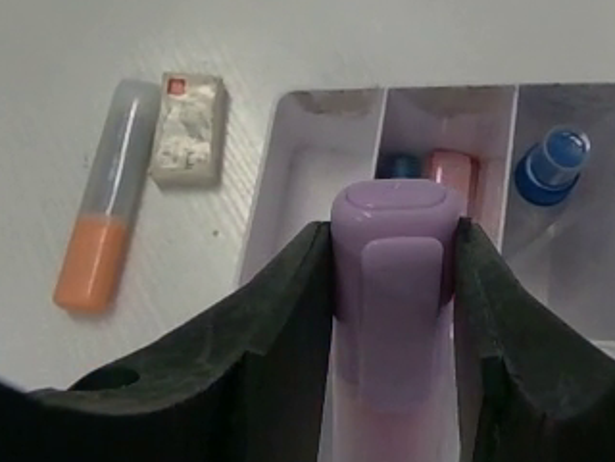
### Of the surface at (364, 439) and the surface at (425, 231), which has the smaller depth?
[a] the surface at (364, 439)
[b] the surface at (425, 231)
[b] the surface at (425, 231)

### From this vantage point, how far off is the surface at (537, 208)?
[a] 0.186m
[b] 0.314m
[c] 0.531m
[b] 0.314m

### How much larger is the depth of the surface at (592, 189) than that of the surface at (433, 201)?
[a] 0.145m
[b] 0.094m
[a] 0.145m

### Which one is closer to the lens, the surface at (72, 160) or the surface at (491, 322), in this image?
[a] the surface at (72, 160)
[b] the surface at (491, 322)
[b] the surface at (491, 322)

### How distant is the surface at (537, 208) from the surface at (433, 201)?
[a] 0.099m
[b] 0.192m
[b] 0.192m

